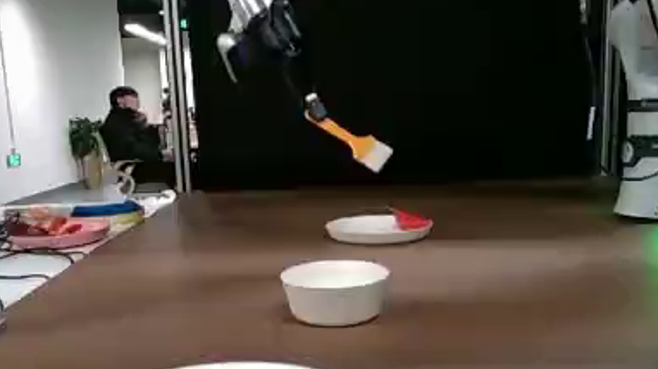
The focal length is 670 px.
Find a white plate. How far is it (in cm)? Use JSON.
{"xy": [376, 230], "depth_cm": 117.5}
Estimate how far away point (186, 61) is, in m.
1.823
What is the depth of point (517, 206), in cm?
137.6
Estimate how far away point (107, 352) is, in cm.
65.8
